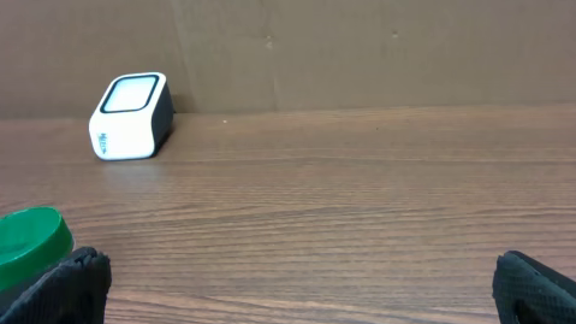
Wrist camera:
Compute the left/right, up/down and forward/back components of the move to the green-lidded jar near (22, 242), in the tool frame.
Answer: left by 8.0 in, then down by 4.6 in, then forward by 5.6 in
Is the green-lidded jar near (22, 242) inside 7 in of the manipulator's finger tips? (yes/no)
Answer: no
